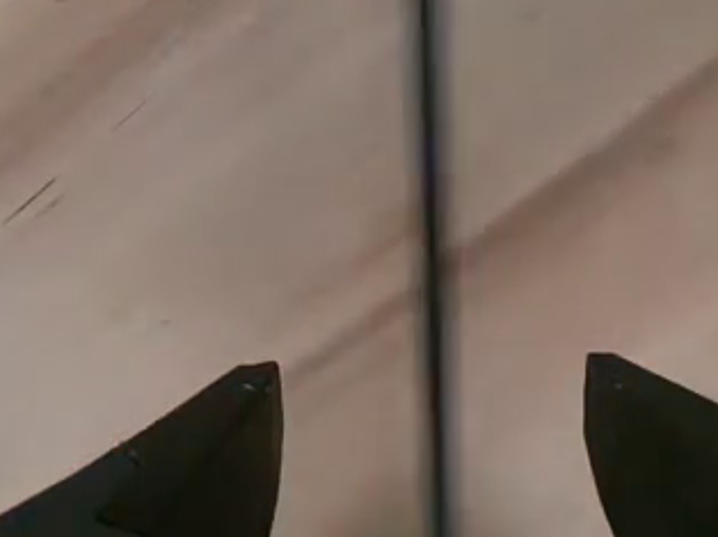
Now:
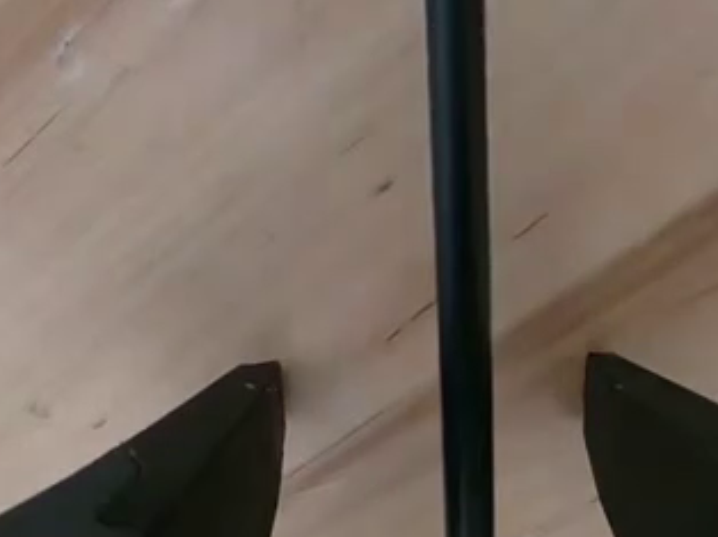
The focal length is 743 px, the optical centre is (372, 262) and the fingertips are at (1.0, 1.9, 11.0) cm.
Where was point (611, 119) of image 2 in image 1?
[510, 112]
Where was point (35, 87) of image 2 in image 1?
[132, 81]
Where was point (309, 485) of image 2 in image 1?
[313, 370]
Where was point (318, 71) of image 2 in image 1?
[329, 73]
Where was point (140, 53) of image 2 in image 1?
[207, 61]
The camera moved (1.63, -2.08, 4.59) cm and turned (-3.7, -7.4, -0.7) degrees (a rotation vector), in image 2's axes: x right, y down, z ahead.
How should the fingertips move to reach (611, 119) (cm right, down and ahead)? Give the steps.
In image 1: (510, 112)
Lens distortion: small
Corrected for the turn = (510, 112) rotated by (3.7, 7.4, 0.7) degrees = (618, 58)
Disparity in y = 58 - 119 = -61 px
Pixels from centre = 58 - 262 = -204 px
Depth = (focal length · move down - pixels from centre · move ahead) / disparity = (743 · (-2.08) - (-204) · 4.59) / (-61) = (-1545.44 - (-936.36)) / (-61) = -609.08 / (-61) = 10.0 cm
Right of the camera = (x - centre x) · depth / focal length = (611 - 372) · 10.0 / 743 = 3.2 cm
Down from the camera = (y - centre y) · depth / focal length = (119 - 262) · 10.0 / 743 = -1.9 cm
From the fingertips = (right, down, depth) - fingertips = (3.2, -1.9, 10.0) - (1.0, 1.9, 11.0) = (2.2, -3.8, -1.0) cm
Would the fingertips close on that exact spot? no
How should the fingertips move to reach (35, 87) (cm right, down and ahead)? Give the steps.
In image 1: (132, 81)
Lens distortion: small
Corrected for the turn = (132, 81) rotated by (3.7, 7.4, 0.7) degrees = (233, 34)
Disparity in x = 233 - 35 = 198 px
Pixels from centre = 233 - 372 = -139 px
Depth = (focal length · move right - pixels from centre · move ahead) / disparity = (743 · 1.63 - (-139) · 4.59) / 198 = (1211.09 - (-638.01)) / 198 = 1849.1 / 198 = 9.3 cm
Right of the camera = (x - centre x) · depth / focal length = (35 - 372) · 9.3 / 743 = -4.2 cm
Down from the camera = (y - centre y) · depth / focal length = (87 - 262) · 9.3 / 743 = -2.2 cm
From the fingertips = (right, down, depth) - fingertips = (-4.2, -2.2, 9.3) - (1.0, 1.9, 11.0) = (-5.2, -4.1, -1.7) cm
Would the fingertips close on that exact spot? no
